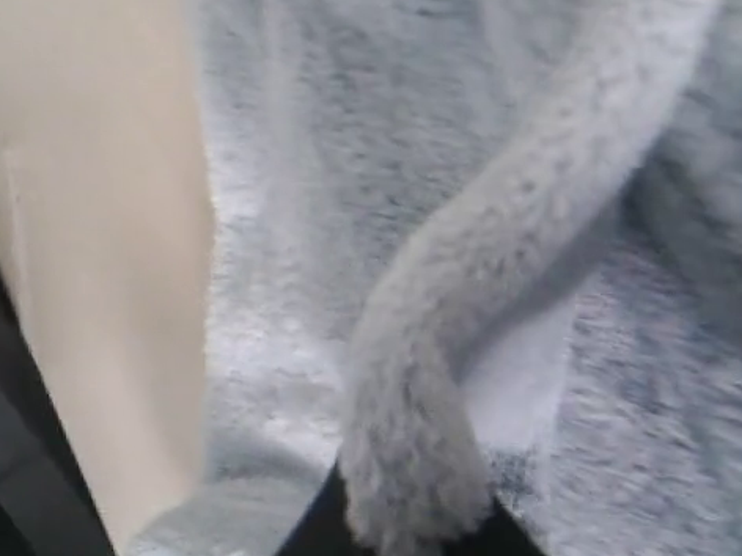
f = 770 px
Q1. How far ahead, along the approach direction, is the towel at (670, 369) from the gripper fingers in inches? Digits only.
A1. 0.5

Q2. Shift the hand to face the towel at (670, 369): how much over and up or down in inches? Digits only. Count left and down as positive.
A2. [-1.8, -0.6]

